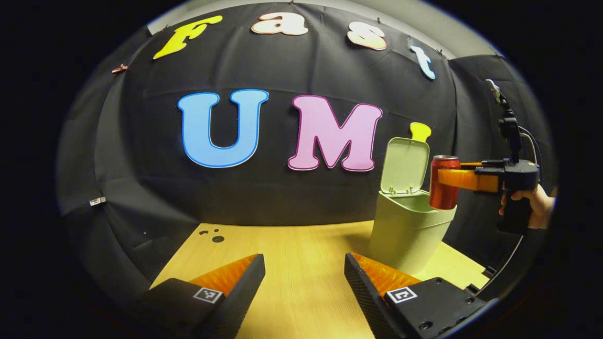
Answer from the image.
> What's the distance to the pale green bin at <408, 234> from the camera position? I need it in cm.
32.8 cm
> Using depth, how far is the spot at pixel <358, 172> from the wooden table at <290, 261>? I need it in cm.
47.3 cm
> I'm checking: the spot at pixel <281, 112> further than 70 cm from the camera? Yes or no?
no
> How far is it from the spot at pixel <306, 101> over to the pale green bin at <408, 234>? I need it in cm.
56.3 cm
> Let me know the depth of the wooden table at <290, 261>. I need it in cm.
49.9 cm
